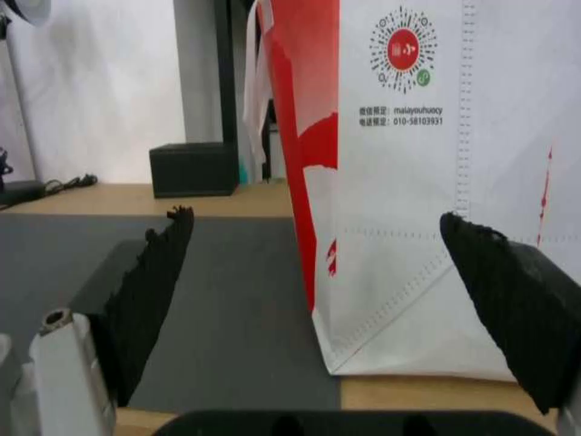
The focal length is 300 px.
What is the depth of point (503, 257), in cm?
9.0
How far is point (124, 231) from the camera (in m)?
0.56
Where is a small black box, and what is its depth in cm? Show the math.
Location: (186, 170)
Opposite edges: (151, 171), (237, 168)
Size in pixels = sqrt((237 - 151)^2 + (171 - 168)^2) = 86 px
Actual size: about 21.3 cm
Depth = focal length * actual size / size in pixels = 300 * 21.3 / 86 = 74.3 cm
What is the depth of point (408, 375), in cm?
25.0
